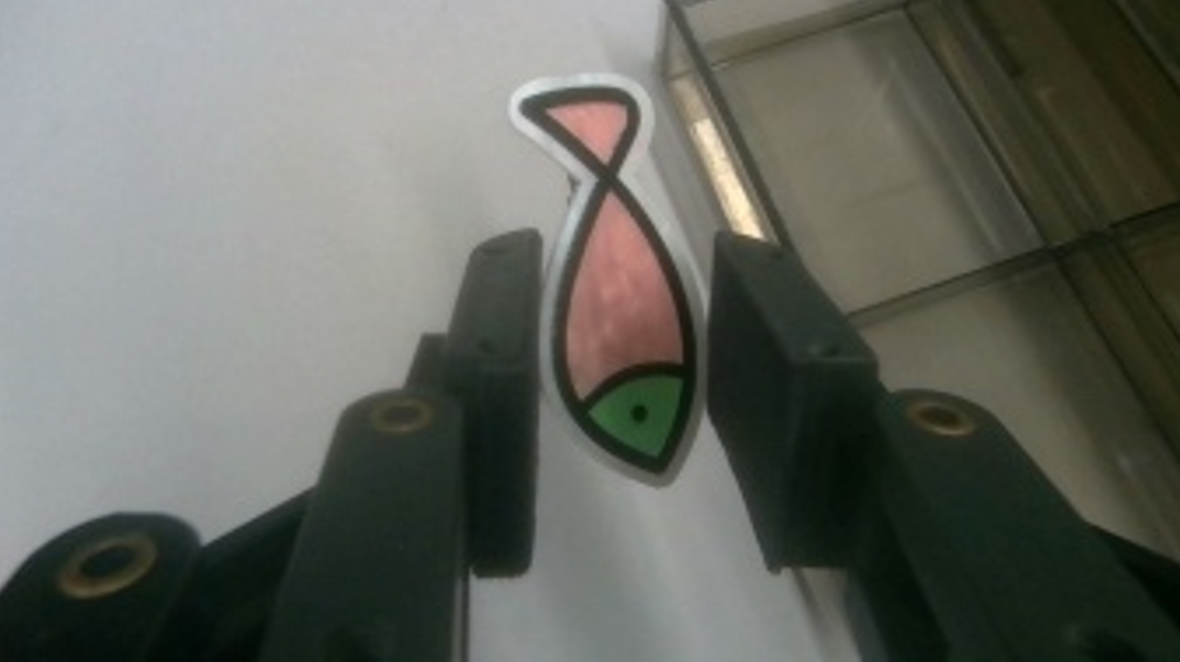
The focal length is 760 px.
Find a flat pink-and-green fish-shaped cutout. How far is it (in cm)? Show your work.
Position in the image: (611, 281)
Edges: (585, 76), (649, 478)
Size in the image = √((649 − 585)² + (478 − 76)²) = 407 px
Actual size ≈ 4.7 cm
Distance from the camera = focal length × actual size ÷ size in the image = 760 × 4.7 ÷ 407 = 8.8 cm
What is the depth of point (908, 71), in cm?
18.8
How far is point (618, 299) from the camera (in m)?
0.088
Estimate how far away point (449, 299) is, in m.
0.170
